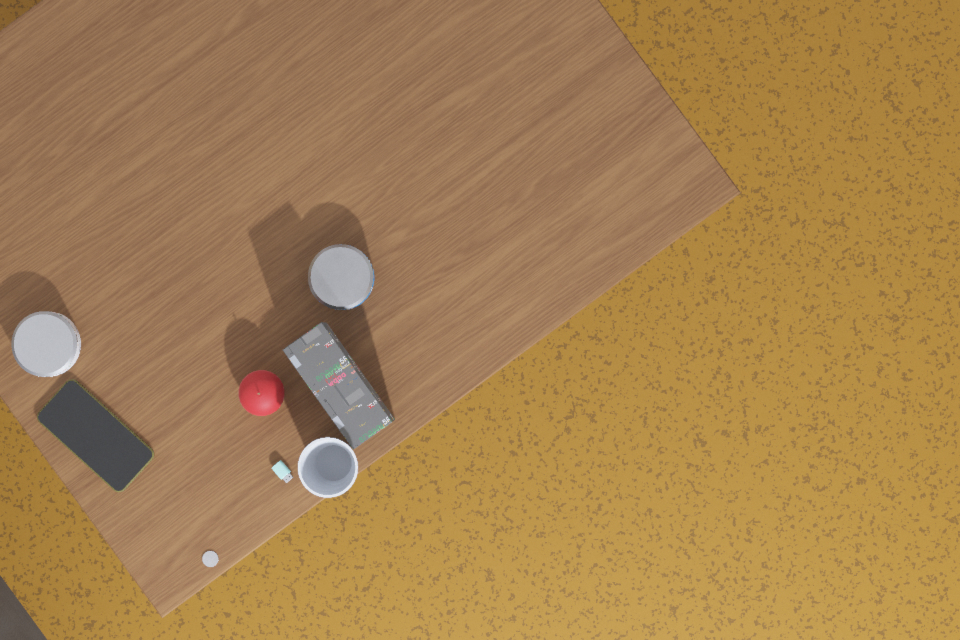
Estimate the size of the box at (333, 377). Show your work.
Real span ≈ 15.3 cm
Opposite edges: (304, 335), (373, 434)
Span in the image = sqrt((373 - 304)^2 + (434 - 335)^2) = 121 px
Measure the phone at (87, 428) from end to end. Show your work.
Real span ≈ 15.0 cm
Opposite edges: (53, 397), (138, 474)
Span in the image = sqrt((138 - 53)^2 + (474 - 397)^2) = 115 px
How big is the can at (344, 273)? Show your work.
Real span ≈ 8.4 cm
Opposite edges: (318, 300), (364, 254)
Span in the image = sqrt((364 - 318)^2 + (300 - 254)^2) = 65 px
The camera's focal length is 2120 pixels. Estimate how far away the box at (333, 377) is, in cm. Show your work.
Depth = focal length * real span / span in the image = 2120 * 15.3 / 121 = 268.1 cm
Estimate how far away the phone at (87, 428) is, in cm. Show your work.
Depth = focal length * real span / span in the image = 2120 * 15.0 / 115 = 276.5 cm
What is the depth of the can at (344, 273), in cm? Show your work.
Depth = focal length * real span / span in the image = 2120 * 8.4 / 65 = 274.0 cm
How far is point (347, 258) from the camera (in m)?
2.75
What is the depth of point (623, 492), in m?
3.39
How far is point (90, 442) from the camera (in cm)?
277.1
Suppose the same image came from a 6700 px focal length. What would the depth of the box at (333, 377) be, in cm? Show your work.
Depth = focal length * real span / span in the image = 6700 * 15.3 / 121 = 847.2 cm
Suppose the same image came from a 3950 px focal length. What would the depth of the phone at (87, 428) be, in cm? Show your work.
Depth = focal length * real span / span in the image = 3950 * 15.0 / 115 = 515.2 cm
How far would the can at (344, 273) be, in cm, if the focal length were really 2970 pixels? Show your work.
Depth = focal length * real span / span in the image = 2970 * 8.4 / 65 = 383.8 cm
